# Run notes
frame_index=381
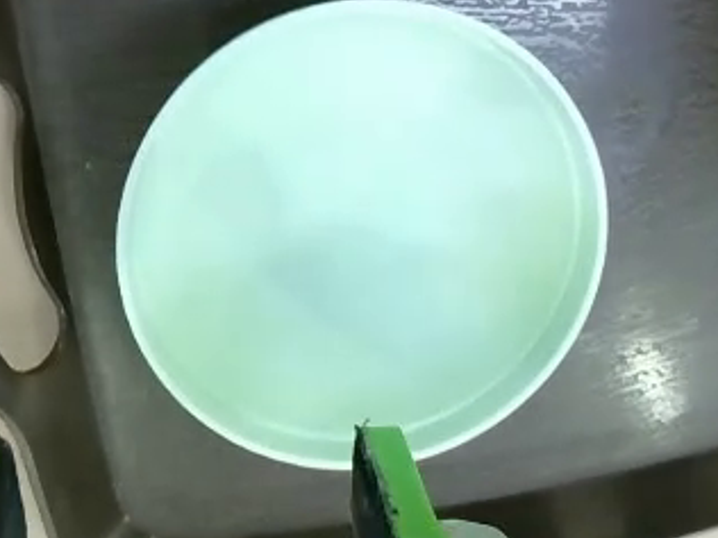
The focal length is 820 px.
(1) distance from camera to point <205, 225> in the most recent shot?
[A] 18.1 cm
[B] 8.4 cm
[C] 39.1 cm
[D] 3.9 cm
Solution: A
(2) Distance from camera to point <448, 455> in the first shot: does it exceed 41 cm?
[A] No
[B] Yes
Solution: A
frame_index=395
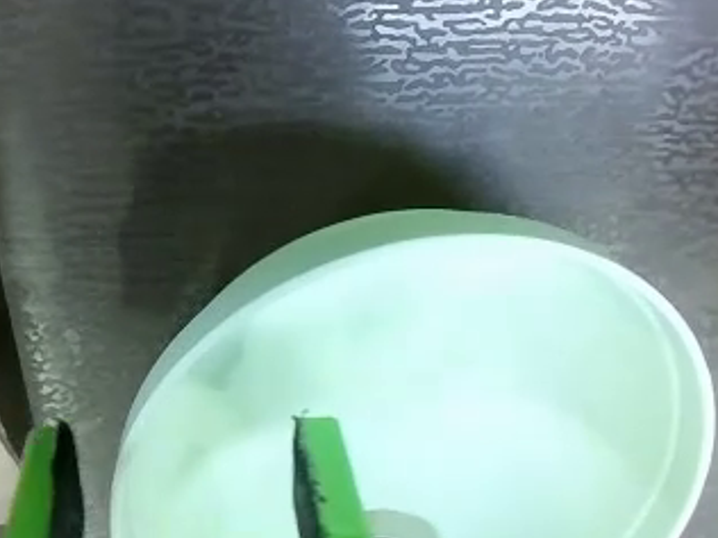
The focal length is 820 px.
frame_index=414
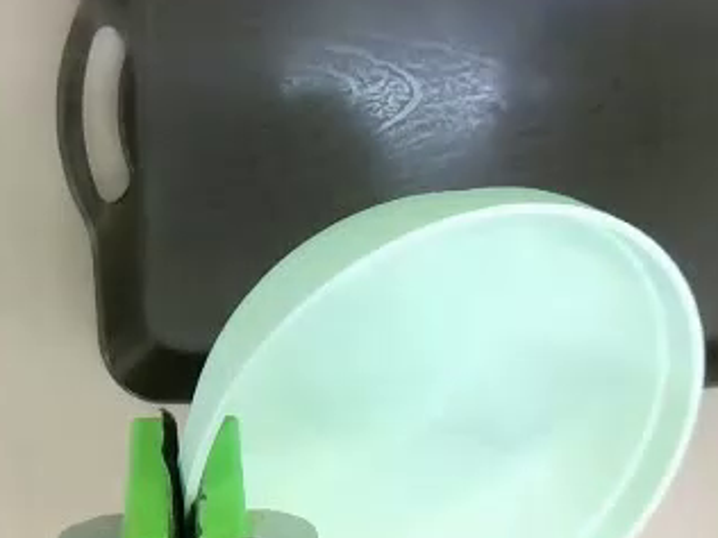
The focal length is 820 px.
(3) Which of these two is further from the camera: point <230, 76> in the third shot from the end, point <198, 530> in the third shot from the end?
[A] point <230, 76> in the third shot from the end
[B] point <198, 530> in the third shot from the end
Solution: B
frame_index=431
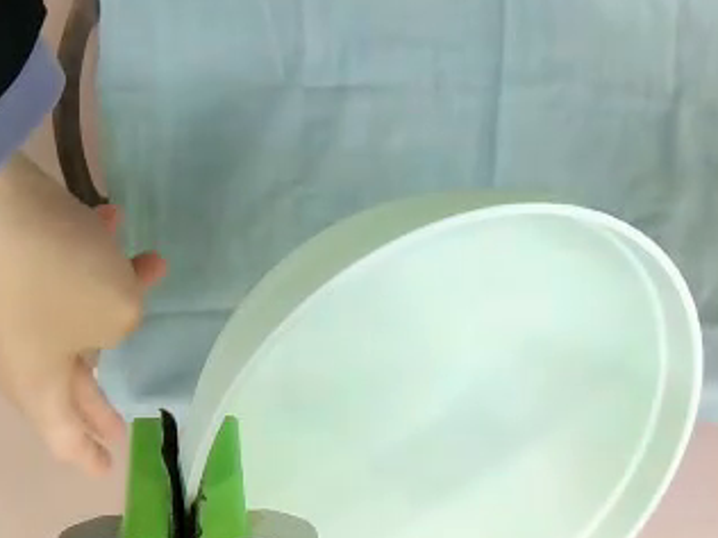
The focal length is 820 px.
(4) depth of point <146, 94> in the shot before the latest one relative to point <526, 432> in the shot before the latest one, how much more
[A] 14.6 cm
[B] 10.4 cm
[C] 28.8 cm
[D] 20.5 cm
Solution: D
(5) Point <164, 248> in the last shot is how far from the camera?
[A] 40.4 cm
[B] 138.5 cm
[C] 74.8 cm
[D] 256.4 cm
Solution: A
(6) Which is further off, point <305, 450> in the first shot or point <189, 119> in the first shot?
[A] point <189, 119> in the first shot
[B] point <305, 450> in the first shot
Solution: B
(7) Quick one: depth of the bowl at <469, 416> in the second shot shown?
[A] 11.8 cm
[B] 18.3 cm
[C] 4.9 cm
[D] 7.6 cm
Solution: B
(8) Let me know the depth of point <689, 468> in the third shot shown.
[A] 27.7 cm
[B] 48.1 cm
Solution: B
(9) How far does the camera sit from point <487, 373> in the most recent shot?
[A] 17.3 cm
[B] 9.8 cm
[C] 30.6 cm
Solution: A
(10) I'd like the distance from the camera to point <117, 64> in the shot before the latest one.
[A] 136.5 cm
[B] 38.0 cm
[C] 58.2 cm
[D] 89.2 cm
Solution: B
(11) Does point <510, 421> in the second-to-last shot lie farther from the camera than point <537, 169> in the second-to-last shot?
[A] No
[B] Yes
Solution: A
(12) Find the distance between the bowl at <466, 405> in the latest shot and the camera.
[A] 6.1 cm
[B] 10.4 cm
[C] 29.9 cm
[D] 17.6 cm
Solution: D
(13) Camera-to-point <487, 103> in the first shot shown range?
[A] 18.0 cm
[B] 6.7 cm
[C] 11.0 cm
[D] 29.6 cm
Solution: A
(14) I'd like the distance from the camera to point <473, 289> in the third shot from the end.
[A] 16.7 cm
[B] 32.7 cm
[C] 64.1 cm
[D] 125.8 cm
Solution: A
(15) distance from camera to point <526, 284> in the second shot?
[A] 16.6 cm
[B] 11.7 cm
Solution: A
